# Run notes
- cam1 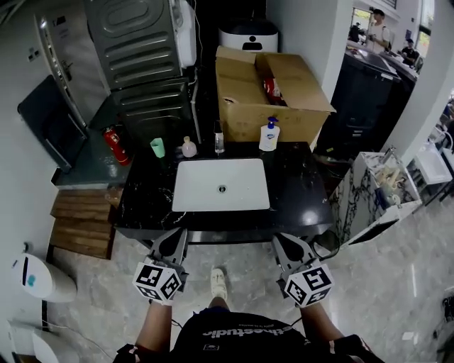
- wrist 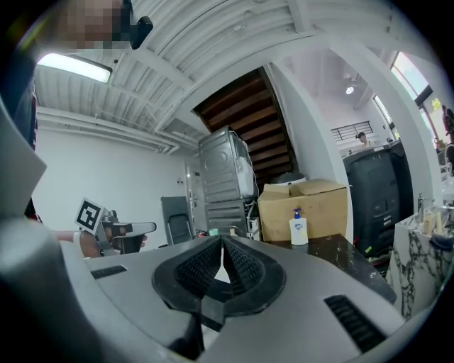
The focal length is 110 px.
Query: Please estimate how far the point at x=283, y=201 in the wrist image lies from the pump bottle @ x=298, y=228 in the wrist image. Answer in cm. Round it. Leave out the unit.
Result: 16
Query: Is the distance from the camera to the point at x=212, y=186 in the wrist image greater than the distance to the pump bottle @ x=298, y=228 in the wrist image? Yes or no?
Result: Yes.
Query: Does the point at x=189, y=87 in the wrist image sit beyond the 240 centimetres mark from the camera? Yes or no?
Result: No.
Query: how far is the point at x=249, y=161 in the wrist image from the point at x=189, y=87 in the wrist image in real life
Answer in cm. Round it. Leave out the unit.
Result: 136
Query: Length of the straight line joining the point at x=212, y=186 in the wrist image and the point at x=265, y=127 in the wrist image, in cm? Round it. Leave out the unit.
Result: 144
